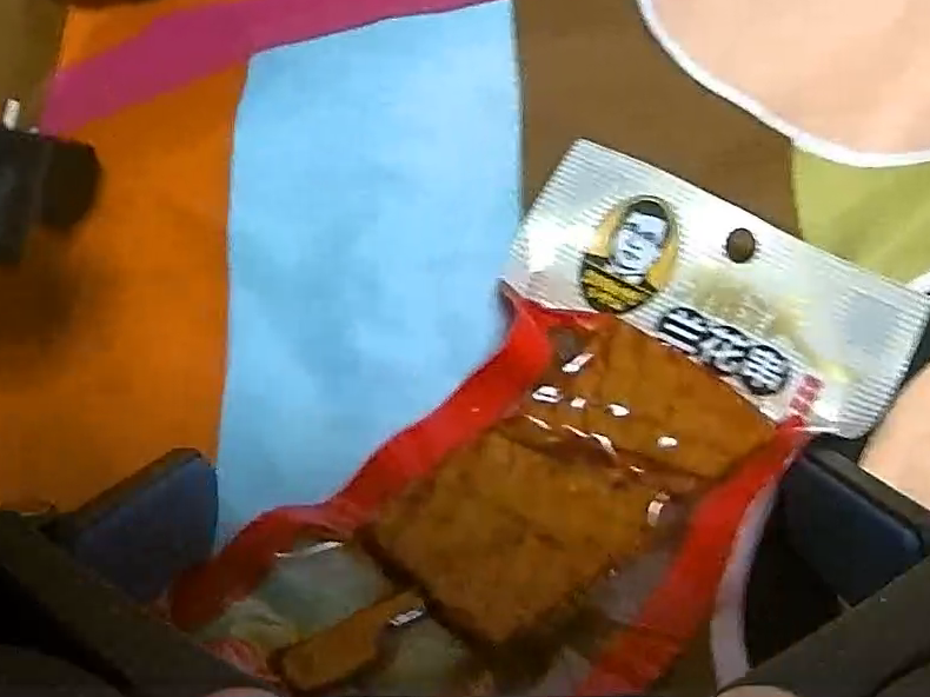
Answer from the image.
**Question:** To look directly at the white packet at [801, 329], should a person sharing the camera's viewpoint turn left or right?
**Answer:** right

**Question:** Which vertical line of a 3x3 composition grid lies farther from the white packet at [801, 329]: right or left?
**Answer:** left

